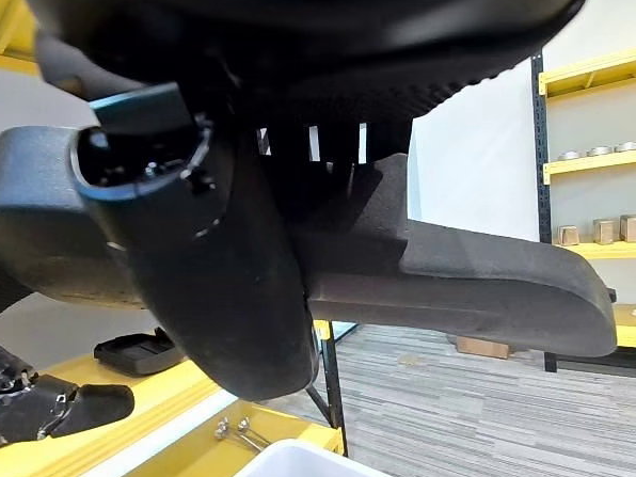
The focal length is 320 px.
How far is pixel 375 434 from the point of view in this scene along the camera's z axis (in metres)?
1.33

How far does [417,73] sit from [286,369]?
0.07 m

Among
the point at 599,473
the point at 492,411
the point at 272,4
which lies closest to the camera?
the point at 272,4

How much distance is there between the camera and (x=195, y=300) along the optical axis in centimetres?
6.5

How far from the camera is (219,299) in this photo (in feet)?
0.22

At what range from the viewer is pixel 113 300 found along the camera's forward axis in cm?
9.6

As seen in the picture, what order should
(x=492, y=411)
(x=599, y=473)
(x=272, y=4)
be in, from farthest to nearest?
1. (x=492, y=411)
2. (x=599, y=473)
3. (x=272, y=4)

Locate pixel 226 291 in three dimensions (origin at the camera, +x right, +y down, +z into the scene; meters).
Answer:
(-0.019, 0.011, 0.065)

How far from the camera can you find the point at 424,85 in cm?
5.7

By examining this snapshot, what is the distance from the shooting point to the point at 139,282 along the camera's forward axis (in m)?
0.06

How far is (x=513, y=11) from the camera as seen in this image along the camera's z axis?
0.151 feet

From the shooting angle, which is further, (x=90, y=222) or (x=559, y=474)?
(x=559, y=474)

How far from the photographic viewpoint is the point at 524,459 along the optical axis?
1108mm

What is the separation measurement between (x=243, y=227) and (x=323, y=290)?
1.35 inches

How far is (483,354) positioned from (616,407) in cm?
63.4

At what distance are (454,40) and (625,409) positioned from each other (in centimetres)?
186.7

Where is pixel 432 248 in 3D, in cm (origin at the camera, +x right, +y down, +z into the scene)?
(3.2, 0.2, 9.0)

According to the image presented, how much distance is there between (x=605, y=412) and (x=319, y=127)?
71.14 inches

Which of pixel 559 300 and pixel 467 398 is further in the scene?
pixel 467 398

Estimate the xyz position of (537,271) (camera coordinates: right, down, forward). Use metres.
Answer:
(0.066, 0.010, 0.099)

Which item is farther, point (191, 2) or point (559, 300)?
point (559, 300)

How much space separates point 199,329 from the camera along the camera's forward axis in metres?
0.07

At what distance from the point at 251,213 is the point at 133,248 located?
0.071 ft
